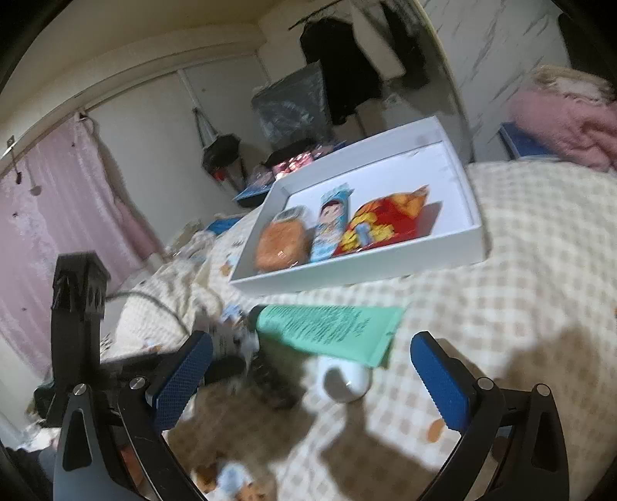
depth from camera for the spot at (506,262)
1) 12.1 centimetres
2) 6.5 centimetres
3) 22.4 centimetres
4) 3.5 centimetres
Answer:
1) 12.1 centimetres
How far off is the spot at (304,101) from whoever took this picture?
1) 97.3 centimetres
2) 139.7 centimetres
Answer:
1) 97.3 centimetres
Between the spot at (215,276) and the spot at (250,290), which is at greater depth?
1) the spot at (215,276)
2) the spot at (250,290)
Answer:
1) the spot at (215,276)
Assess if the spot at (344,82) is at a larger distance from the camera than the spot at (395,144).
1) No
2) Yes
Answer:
2) Yes
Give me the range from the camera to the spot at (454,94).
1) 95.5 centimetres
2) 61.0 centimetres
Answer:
1) 95.5 centimetres
